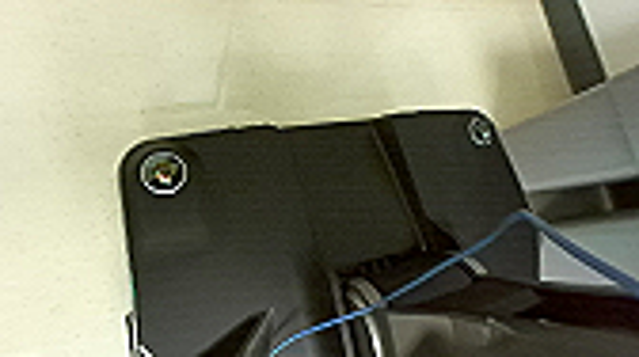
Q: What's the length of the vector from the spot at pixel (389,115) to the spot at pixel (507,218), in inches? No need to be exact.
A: They're about 11 inches apart.
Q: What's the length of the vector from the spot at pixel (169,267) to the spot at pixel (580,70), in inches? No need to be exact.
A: They're about 53 inches apart.
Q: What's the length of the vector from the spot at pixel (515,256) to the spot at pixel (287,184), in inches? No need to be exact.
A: They're about 16 inches apart.
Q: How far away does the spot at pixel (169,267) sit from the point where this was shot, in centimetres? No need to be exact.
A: 41 centimetres or so.
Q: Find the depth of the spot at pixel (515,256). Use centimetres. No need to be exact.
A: It's roughly 58 centimetres from the lens.
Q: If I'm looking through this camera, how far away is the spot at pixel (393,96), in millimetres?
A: 955 millimetres from the camera.
